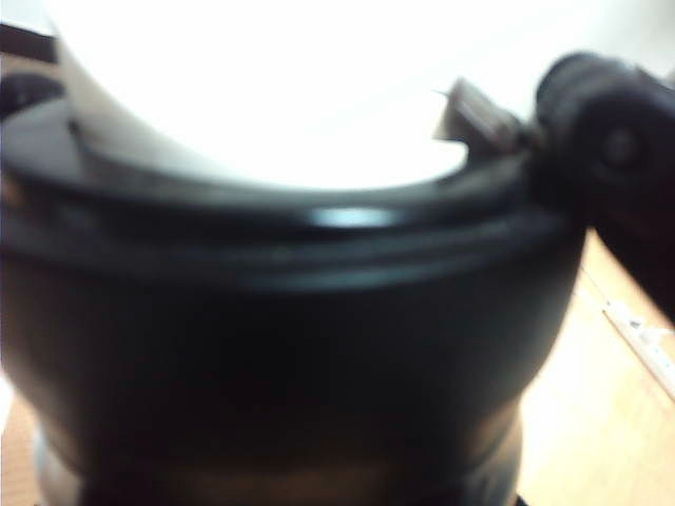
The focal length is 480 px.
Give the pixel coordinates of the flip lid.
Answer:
[316, 95]

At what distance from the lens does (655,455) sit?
3.106 ft

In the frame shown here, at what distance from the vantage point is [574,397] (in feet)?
2.91

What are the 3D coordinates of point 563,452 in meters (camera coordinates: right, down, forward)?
(0.334, 0.306, 0.732)

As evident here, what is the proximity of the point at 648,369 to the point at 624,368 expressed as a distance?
0.13 meters

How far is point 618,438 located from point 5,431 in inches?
37.92

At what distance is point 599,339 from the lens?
3.972 ft

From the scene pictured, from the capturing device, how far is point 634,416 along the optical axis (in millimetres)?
1012

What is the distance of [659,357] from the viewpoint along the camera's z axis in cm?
130.8

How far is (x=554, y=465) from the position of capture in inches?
27.24

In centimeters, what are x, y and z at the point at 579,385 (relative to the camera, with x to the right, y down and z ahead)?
(46.1, 26.2, 94.2)

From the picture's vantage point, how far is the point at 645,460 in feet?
2.97

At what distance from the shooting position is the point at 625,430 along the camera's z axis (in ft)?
3.08
